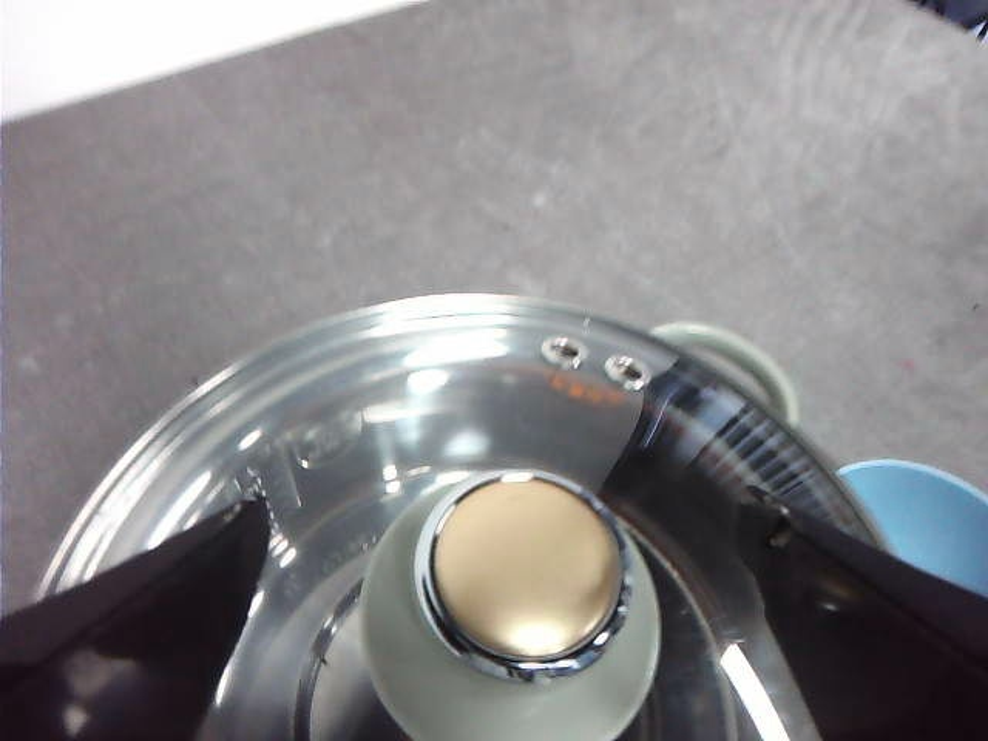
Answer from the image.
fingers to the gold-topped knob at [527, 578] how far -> roughly 2.1 centimeters
